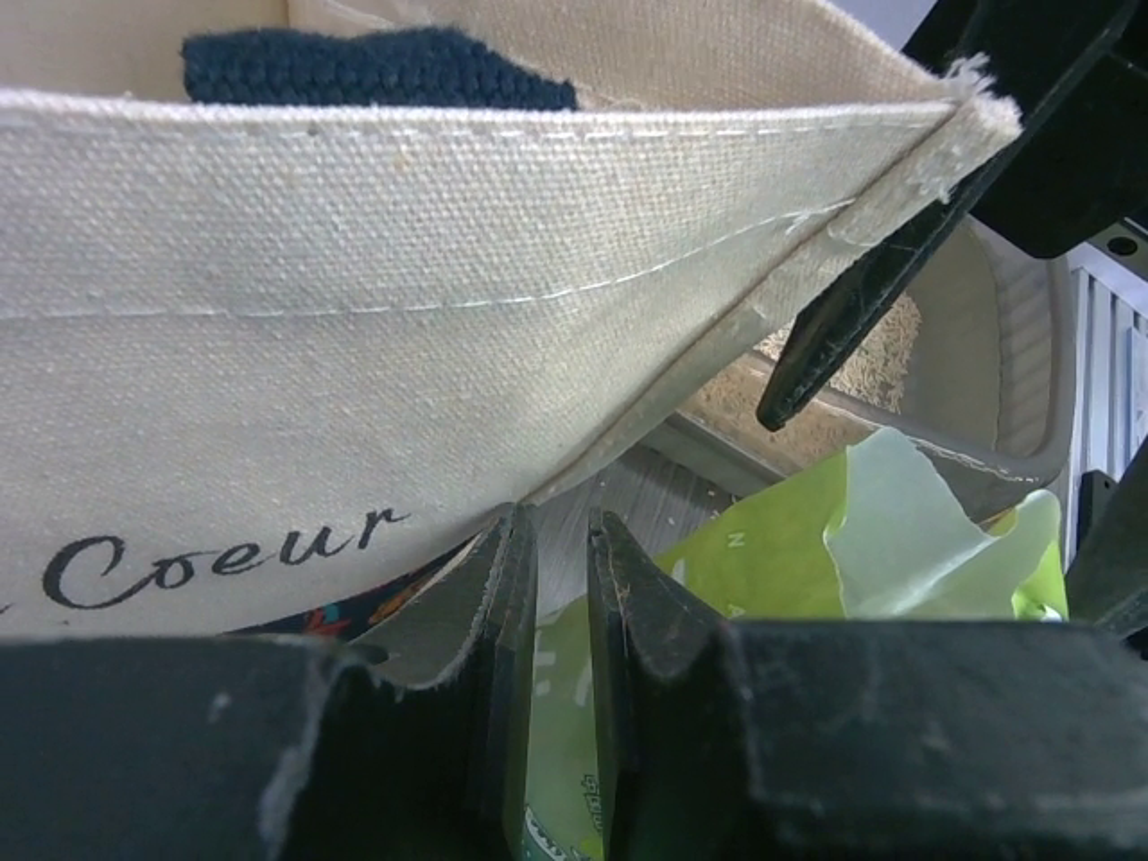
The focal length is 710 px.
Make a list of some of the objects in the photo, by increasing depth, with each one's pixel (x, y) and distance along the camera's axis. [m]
- dark blue knitted fabric: [262, 67]; 0.061 m
- green plastic bag: [870, 530]; 0.130 m
- gray litter box: [989, 384]; 0.405 m

